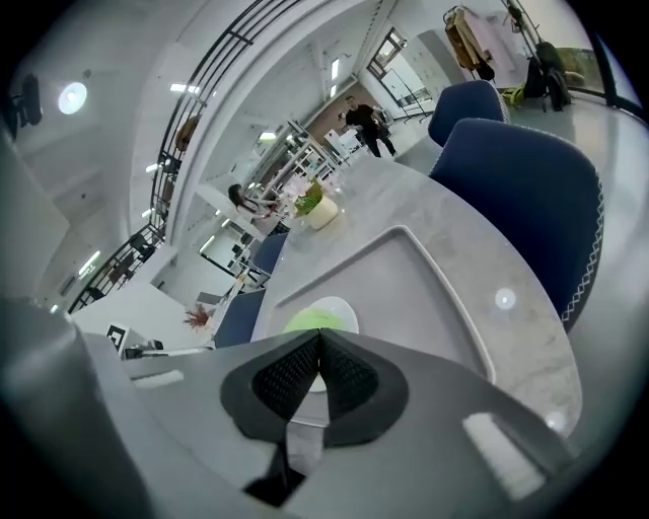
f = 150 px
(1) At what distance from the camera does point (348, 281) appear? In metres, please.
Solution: approximately 0.291 meters
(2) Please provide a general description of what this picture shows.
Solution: A wide-angle view shows a gripper over a grey tray on a marble-patterned table with blue chairs, in a bright indoor space with people and clothing in the background.
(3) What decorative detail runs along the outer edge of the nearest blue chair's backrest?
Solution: A line of pale, zigzag-like stitching runs along the edge of the backrest.
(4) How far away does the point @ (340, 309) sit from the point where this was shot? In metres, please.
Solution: approximately 0.252 meters
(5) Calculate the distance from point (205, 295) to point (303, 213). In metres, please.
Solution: approximately 1.404 meters
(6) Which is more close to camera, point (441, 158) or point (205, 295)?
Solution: point (441, 158)
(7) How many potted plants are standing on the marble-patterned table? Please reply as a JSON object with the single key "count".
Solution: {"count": 1}
